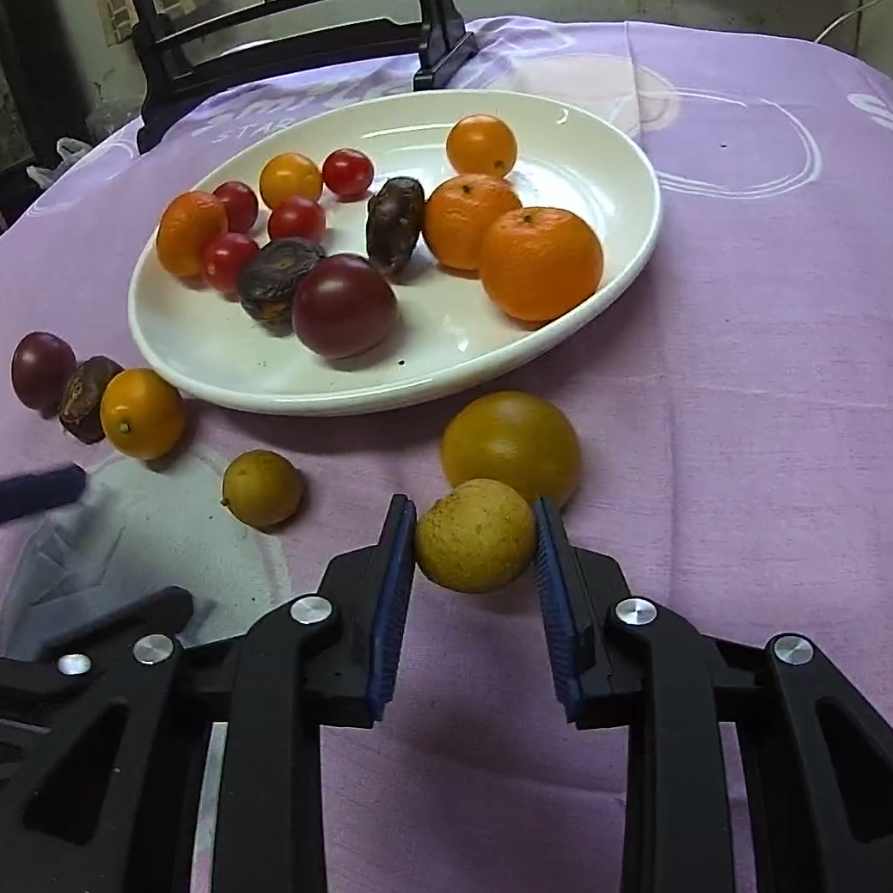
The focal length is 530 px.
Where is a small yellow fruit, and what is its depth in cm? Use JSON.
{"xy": [475, 546], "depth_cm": 10.5}
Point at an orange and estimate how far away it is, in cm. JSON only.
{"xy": [510, 449], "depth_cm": 14.0}
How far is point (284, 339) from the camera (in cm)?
21.3
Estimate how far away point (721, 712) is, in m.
0.06
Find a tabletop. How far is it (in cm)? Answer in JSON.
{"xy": [858, 394], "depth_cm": 15.9}
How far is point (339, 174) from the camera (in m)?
0.27
